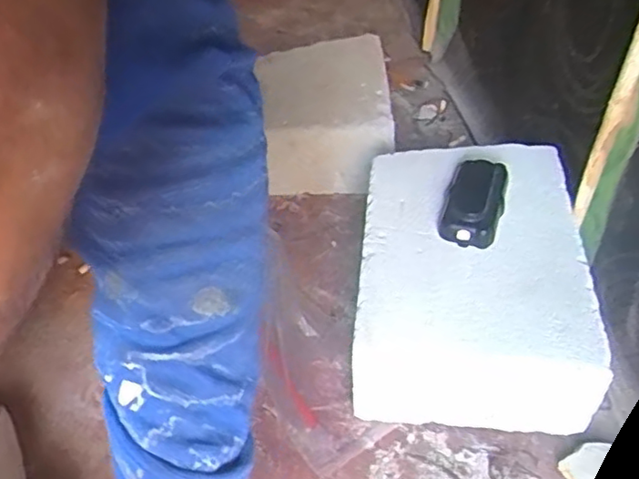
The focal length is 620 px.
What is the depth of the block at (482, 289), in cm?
59.3
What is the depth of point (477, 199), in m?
0.559
